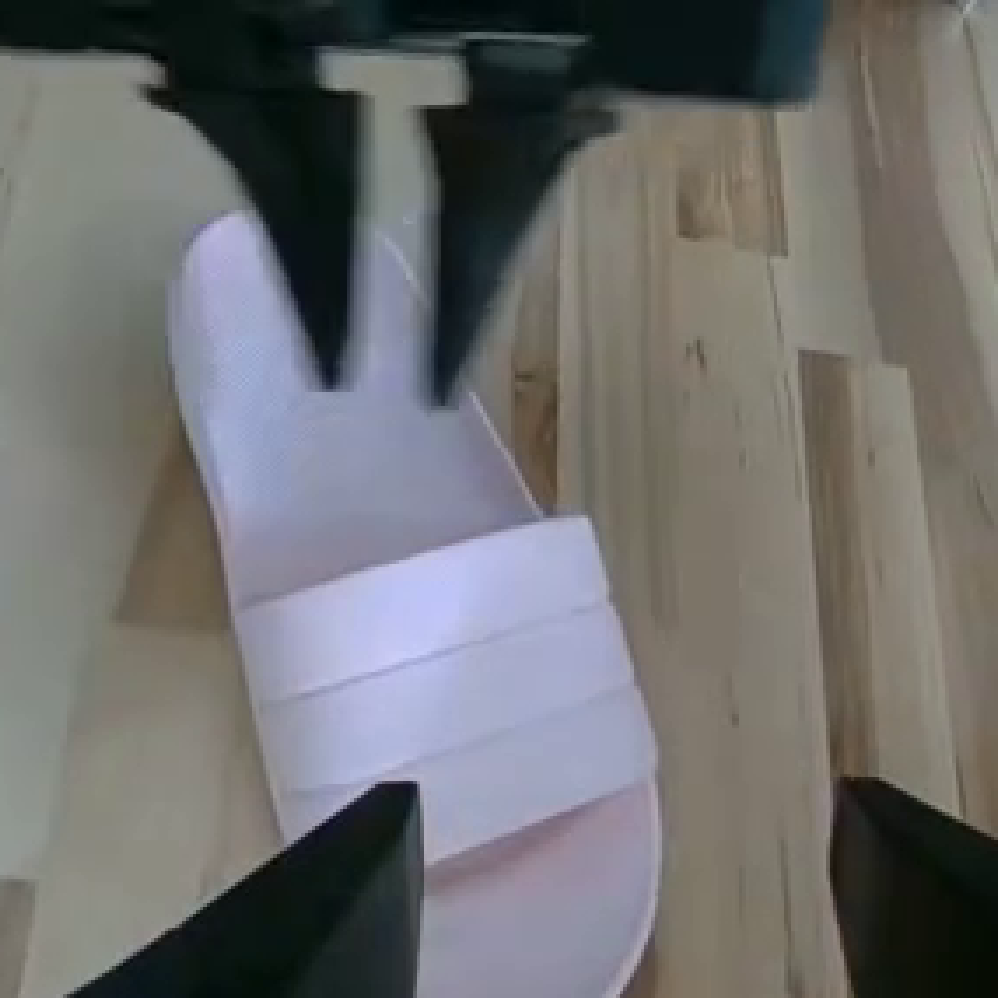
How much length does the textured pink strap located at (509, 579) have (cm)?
My estimate is 8.7 centimetres.

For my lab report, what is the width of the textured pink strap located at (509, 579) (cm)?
About 2.3 centimetres, judging by the image.

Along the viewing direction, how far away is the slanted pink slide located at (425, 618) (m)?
I'd say 0.262 metres.

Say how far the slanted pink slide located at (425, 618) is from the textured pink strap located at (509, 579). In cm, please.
Estimated: 2.3 centimetres.

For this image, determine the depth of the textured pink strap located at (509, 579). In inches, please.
It's 10.7 inches away.

